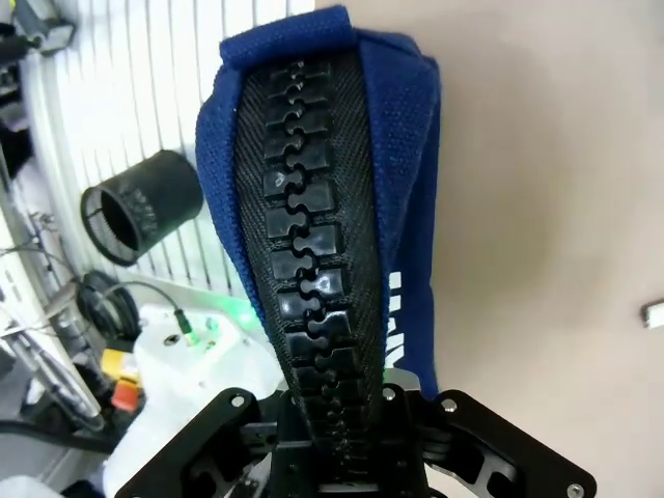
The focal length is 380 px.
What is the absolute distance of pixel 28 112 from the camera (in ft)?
1.279

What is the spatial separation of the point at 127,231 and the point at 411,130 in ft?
1.114

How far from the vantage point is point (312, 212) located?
62mm

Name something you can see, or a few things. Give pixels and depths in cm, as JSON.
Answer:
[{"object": "navy pouch", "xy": [410, 156], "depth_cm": 6.6}]

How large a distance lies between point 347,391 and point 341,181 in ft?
0.138

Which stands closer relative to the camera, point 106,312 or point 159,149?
point 159,149

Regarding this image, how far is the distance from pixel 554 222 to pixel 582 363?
0.272 ft

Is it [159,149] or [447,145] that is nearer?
[447,145]

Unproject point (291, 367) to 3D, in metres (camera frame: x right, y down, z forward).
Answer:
(-0.008, 0.022, 0.073)

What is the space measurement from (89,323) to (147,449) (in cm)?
34.4

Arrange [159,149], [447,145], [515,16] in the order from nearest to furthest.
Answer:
[515,16] → [447,145] → [159,149]

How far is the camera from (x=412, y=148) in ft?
0.215

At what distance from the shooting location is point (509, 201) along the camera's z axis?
133 millimetres

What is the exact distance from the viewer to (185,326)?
39.7 cm

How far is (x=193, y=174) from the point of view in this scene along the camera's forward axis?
0.351 meters

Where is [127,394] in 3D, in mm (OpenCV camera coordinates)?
(-304, 202, 477)

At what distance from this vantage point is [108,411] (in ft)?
2.072

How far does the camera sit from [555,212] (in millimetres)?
129
